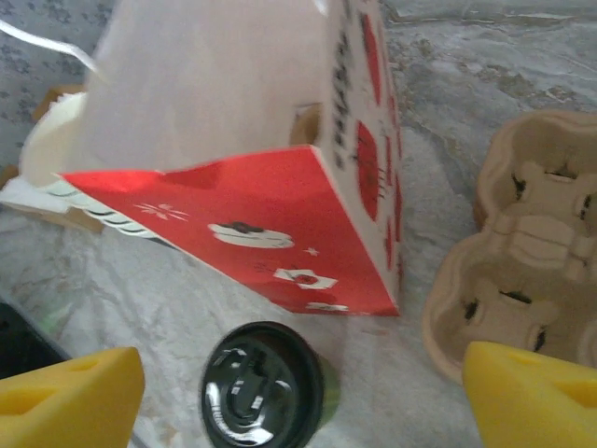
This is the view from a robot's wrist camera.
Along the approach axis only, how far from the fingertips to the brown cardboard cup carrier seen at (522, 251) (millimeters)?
142 mm
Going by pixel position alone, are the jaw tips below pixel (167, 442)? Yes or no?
no
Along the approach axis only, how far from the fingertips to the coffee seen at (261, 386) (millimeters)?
90 mm
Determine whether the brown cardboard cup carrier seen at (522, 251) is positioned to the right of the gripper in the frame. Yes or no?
yes
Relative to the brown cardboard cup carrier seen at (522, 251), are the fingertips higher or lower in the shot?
lower
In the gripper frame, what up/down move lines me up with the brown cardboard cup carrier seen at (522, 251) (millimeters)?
48 mm down
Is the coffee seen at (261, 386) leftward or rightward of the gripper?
left
